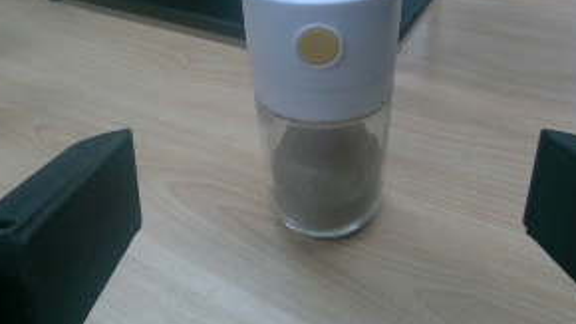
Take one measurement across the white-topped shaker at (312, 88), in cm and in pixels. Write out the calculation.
Real span ≈ 5.8 cm
Edge pixels: (255, 88), (392, 88)
Apparent span = 392 - 255 = 137 px
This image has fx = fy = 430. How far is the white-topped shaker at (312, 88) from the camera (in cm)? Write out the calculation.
Depth = focal length · real span / apparent span = 430 · 5.8 / 137 = 18.2 cm
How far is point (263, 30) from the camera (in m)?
0.162
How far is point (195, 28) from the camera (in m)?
0.451
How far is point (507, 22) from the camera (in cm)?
42.8
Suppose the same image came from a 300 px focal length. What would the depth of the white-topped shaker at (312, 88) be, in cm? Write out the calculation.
Depth = focal length · real span / apparent span = 300 · 5.8 / 137 = 12.7 cm
